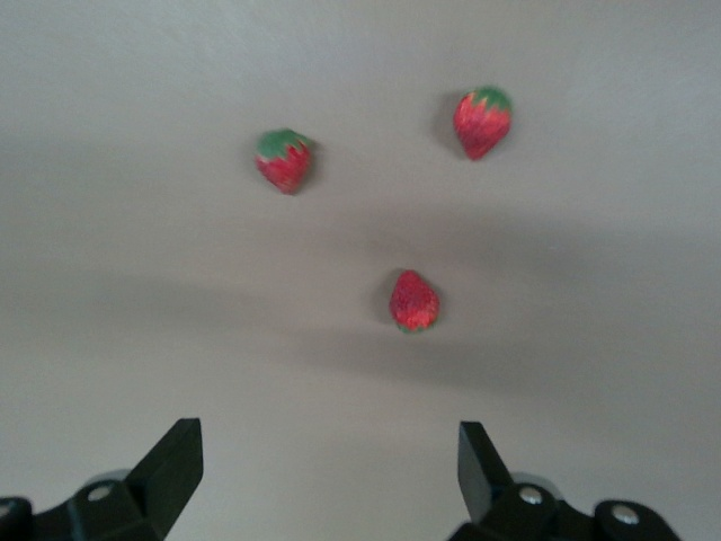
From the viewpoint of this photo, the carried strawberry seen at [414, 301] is 267 mm away.
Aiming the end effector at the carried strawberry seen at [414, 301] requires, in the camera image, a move up.
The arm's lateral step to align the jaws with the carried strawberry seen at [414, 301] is 43 mm to the right.
